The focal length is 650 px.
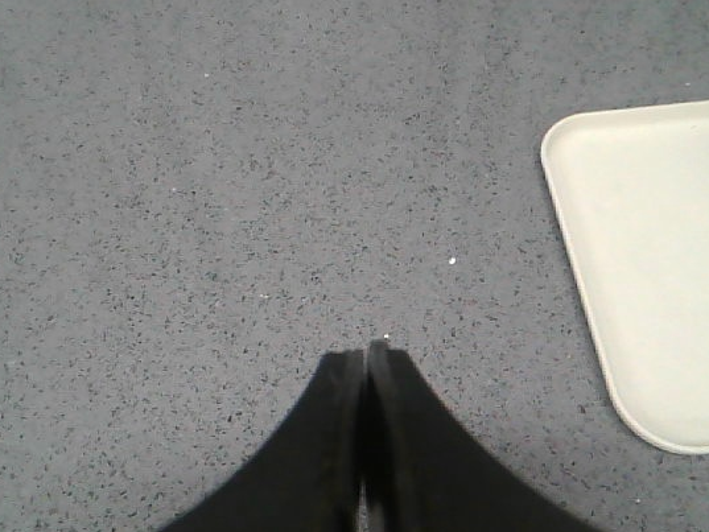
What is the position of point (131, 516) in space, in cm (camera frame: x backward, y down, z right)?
(-32.6, 12.3, -10.9)

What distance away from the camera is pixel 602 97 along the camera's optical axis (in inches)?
17.57

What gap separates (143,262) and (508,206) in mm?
231

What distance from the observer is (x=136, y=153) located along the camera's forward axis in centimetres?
45.4

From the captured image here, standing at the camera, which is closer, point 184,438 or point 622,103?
point 184,438

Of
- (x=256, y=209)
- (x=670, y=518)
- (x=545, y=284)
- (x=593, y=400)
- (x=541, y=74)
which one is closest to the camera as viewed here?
(x=670, y=518)

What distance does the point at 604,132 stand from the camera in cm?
42.6

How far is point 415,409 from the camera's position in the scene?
0.096 meters

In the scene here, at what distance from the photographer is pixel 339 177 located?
0.429m

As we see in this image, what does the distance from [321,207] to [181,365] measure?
0.130m

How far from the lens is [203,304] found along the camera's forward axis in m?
0.386

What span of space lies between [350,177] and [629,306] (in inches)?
7.40

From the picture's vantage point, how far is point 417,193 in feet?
1.365

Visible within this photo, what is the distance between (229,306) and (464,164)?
178mm

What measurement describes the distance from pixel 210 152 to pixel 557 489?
0.303 meters

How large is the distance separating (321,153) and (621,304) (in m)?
0.213

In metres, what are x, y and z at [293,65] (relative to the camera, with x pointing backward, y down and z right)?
(-0.490, -0.153, -0.046)

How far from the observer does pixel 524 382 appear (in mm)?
344

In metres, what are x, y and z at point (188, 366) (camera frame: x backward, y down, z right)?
(-0.366, 0.056, -0.093)

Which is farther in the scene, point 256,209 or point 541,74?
point 541,74

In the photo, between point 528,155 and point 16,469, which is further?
point 528,155

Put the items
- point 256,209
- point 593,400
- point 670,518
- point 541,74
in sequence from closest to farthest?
point 670,518 → point 593,400 → point 256,209 → point 541,74

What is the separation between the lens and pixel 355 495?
94 millimetres
